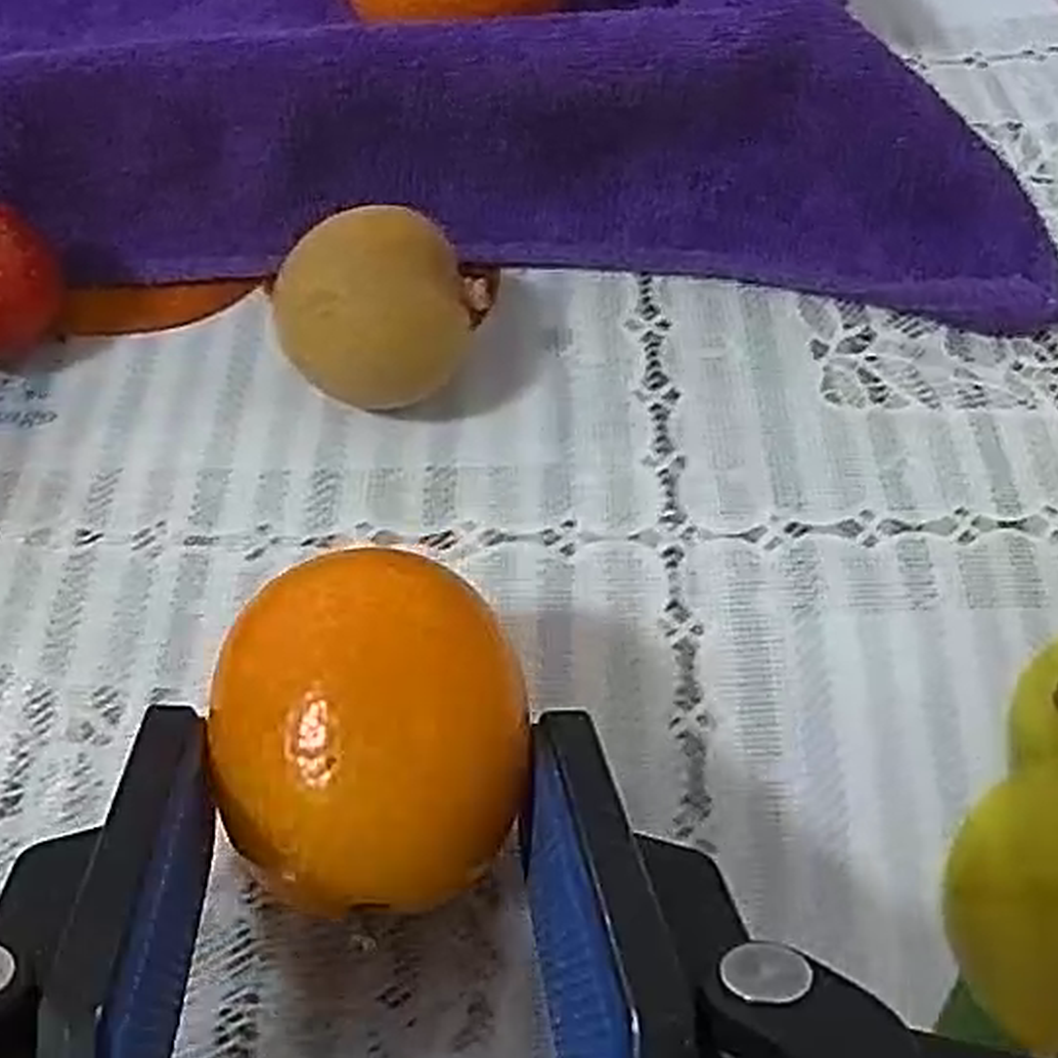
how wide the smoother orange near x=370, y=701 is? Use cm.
3.0
